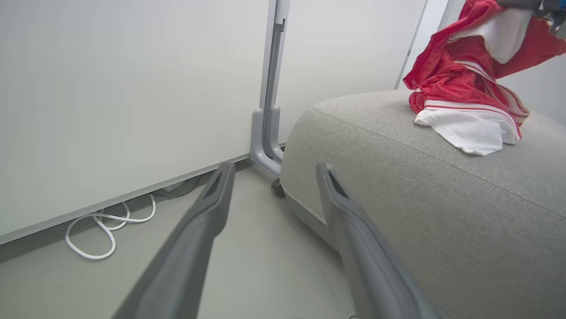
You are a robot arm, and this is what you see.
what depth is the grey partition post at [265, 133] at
Around 782 mm.
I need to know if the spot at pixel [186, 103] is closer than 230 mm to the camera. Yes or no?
No.
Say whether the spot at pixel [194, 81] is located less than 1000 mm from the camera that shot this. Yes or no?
Yes.
